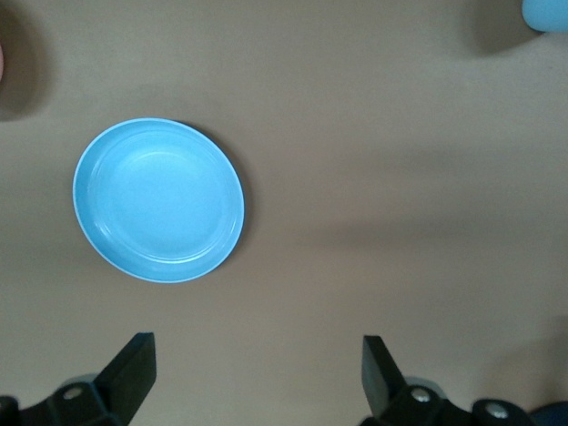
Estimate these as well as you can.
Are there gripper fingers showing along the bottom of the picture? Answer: Yes, two dark ones
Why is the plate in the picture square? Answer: The plate is actually round, not square.
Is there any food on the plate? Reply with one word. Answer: No
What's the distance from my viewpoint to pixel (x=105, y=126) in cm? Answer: 40.2 cm
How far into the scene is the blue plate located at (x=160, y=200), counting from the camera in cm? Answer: 42.0 cm
